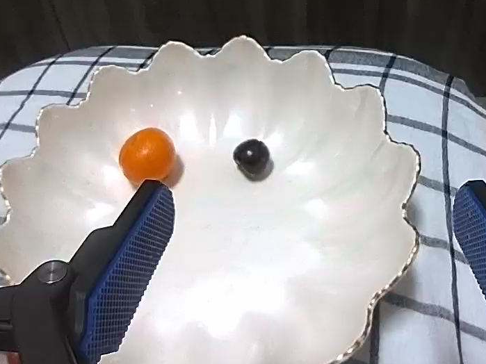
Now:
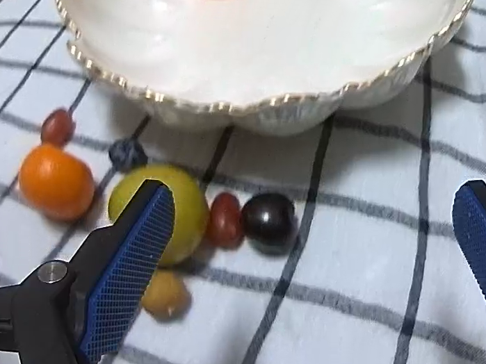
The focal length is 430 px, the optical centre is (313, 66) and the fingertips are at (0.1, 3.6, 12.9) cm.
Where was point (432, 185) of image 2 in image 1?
out of view
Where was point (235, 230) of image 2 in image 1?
out of view
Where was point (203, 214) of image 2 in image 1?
out of view
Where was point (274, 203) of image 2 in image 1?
out of view
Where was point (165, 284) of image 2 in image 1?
out of view
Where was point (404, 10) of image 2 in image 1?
[346, 212]
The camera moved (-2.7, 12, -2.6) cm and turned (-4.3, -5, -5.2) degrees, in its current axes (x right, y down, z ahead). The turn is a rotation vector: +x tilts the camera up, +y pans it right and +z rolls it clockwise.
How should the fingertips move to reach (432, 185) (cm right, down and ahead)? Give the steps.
Match in image 1: out of view, so can't triangulate
Estimated depth ≈ 21.6 cm
Right of the camera ≈ 6.3 cm
Down from the camera ≈ 6.4 cm
From the fingertips = (right, down, depth) − fingertips = (6.3, 6.4, 21.6) − (0.1, 3.6, 12.9) = (6.2, 2.8, 8.7) cm
Between the fingers? no
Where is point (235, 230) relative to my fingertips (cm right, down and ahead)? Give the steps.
Match in image 1: out of view, so can't triangulate
Estimated depth ≈ 19.2 cm
Right of the camera ≈ -3.7 cm
Down from the camera ≈ 7.9 cm
From the fingertips = (right, down, depth) − fingertips = (-3.7, 7.9, 19.2) − (0.1, 3.6, 12.9) = (-3.8, 4.3, 6.3) cm
Between the fingers? no
